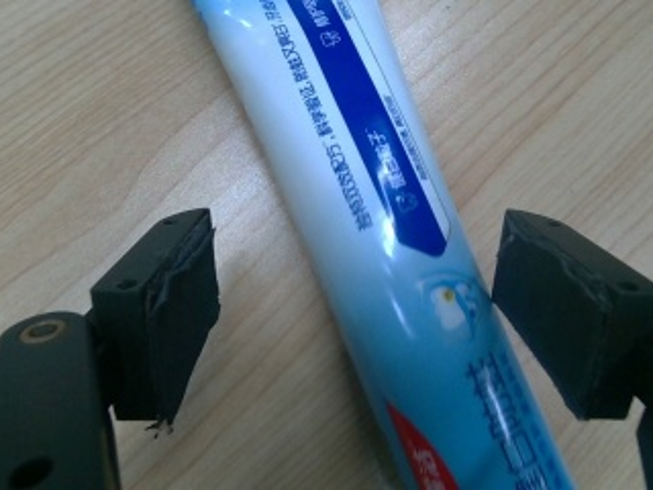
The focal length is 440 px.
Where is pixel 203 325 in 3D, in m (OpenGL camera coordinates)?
(-0.026, -0.017, -0.093)

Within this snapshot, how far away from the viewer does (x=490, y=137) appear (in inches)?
5.51

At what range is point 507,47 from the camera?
14.5 cm

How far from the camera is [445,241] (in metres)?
0.10

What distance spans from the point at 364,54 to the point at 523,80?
63 millimetres

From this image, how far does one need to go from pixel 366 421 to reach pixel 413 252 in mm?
56

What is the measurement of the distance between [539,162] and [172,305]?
0.12 meters

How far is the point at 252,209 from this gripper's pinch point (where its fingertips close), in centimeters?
4.1

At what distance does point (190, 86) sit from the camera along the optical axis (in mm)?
133

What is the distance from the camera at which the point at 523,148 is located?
140 mm

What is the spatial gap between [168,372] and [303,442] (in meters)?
0.06

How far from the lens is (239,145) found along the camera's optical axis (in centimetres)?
13.2

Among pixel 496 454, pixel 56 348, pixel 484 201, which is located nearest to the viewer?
pixel 56 348

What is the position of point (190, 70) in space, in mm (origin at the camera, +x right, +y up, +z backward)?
(-41, 53, -134)

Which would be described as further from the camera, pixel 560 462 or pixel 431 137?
pixel 431 137

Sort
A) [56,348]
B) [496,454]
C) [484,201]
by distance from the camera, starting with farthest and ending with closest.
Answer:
1. [484,201]
2. [496,454]
3. [56,348]

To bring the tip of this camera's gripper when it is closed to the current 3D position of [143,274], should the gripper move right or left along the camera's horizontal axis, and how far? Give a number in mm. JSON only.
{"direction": "left", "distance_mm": 40}

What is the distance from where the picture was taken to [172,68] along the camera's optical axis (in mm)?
134

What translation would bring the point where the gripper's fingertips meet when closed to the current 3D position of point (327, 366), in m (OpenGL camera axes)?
(-0.010, -0.027, -0.014)

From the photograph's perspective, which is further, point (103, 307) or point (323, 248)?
point (323, 248)

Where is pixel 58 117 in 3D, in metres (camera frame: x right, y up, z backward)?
(-0.078, 0.037, -0.129)

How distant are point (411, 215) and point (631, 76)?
10.7 centimetres

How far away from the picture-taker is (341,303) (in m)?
0.11

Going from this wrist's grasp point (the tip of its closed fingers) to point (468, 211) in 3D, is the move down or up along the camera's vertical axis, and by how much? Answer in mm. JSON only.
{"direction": "up", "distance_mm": 18}

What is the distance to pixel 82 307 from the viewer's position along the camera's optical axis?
12.3 centimetres

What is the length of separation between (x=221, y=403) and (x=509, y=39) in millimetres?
145

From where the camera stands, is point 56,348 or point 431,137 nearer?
point 56,348
